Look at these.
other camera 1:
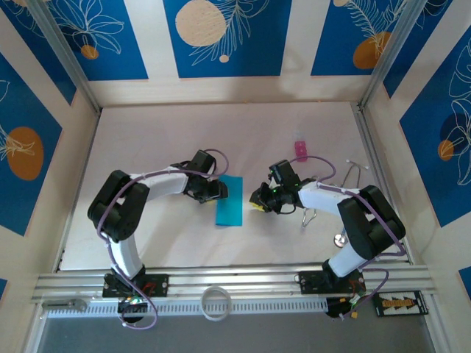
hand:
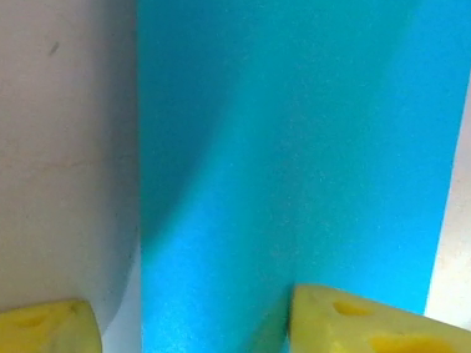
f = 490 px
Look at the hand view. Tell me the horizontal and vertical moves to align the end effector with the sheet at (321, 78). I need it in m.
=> right by 0.026, up by 0.040
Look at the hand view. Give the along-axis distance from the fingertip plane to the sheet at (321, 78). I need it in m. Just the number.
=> 0.017
